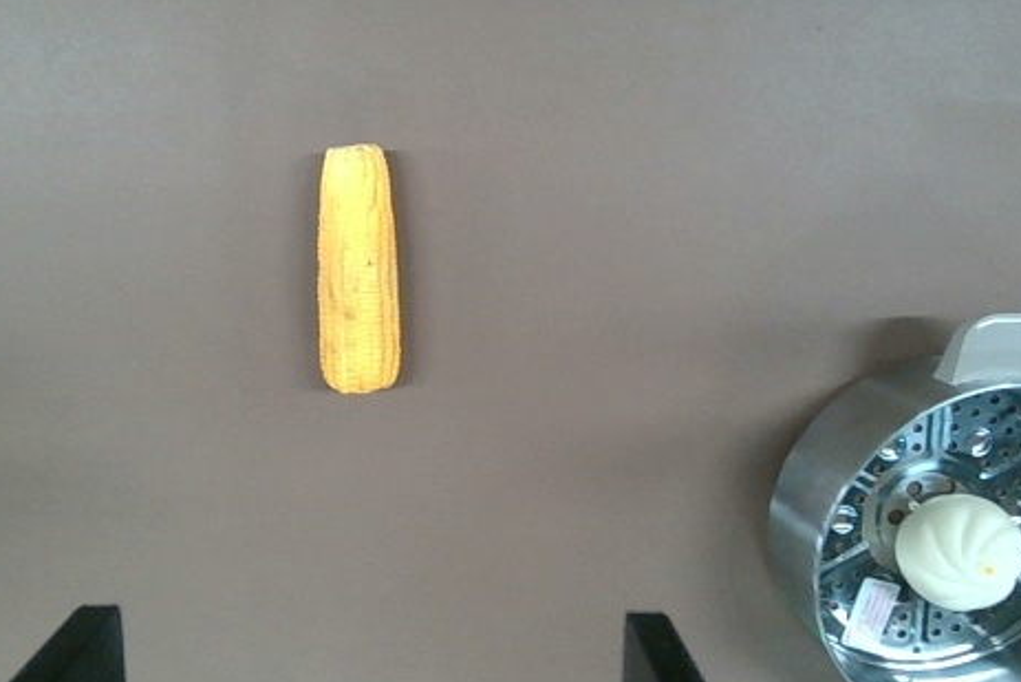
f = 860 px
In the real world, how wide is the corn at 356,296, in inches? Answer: Approximately 1.9 in.
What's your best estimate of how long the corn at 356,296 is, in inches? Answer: I'd guess 6.0 in.
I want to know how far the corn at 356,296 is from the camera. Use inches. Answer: 20.6 in.
